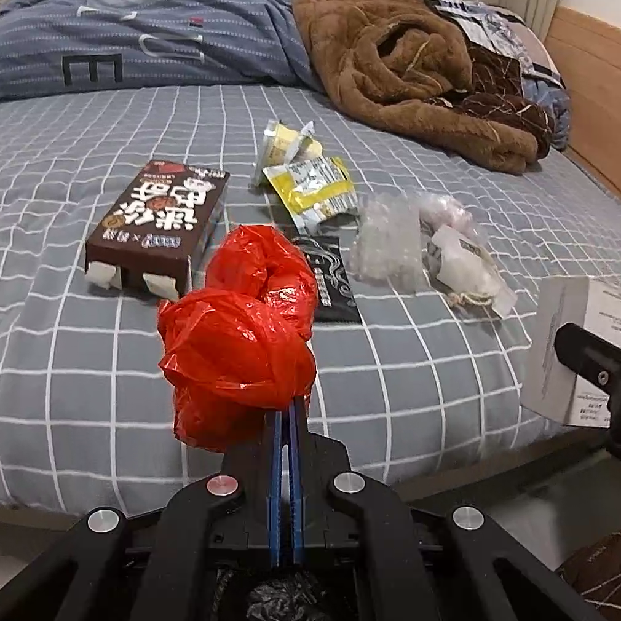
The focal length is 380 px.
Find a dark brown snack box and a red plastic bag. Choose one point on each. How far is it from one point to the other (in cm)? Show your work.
Dark brown snack box: at (157, 228), depth ≈ 29.2 cm
Red plastic bag: at (239, 358), depth ≈ 10.2 cm
Difference across the image ≈ 12.6 cm
Depth difference = 29.2 - 10.2 = 19.0 cm
Distance = √(difference across the image² + depth difference²) = √(12.6² + 19.0²) = 22.8 cm
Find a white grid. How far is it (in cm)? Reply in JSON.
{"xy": [3, 391], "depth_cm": 21.8}
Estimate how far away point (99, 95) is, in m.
0.69
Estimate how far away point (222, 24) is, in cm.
67.8
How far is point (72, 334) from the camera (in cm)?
25.7
